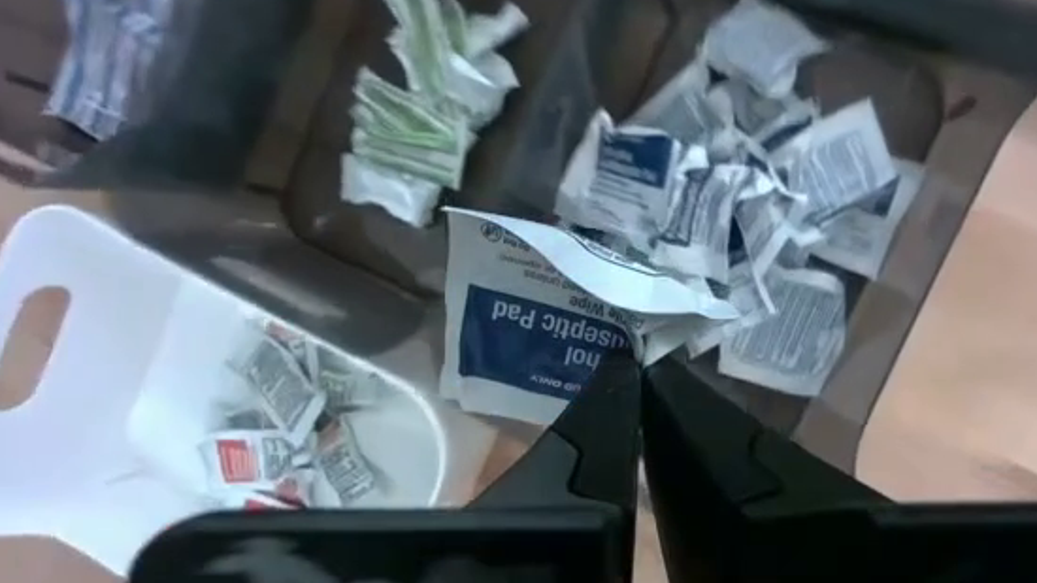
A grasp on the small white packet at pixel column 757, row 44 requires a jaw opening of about 39 millimetres.
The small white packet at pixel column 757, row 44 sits 242 millimetres from the camera.
